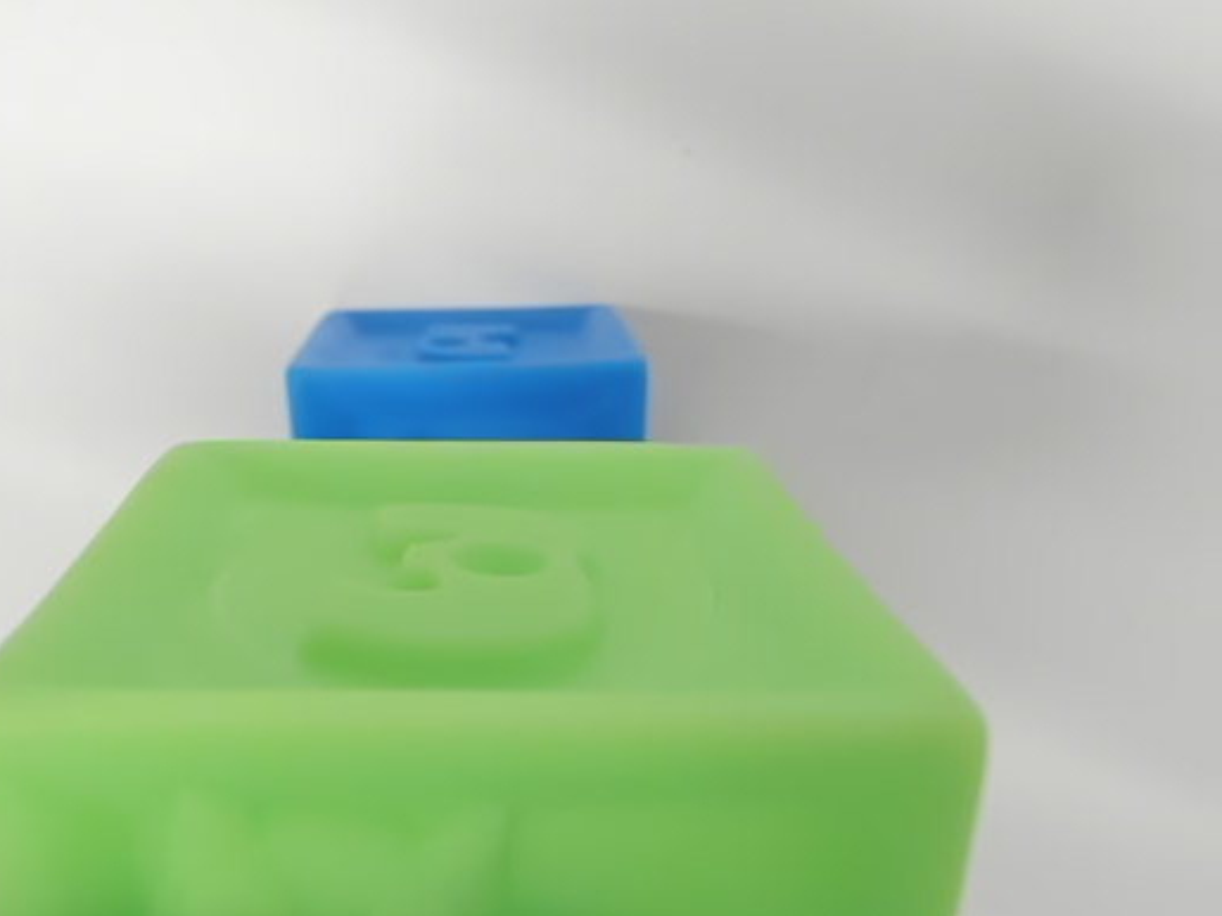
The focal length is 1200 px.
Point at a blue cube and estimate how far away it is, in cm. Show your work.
Position in the image: (561, 371)
Edge pixels: (288, 372), (646, 372)
Size in pixels = 646 - 288 = 358 px
Actual size ≈ 5.4 cm
Depth = focal length · actual size / size in pixels = 1200 · 5.4 / 358 = 18.1 cm
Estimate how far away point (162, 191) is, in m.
0.222
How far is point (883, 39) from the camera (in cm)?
21.3
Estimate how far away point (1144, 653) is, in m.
0.244
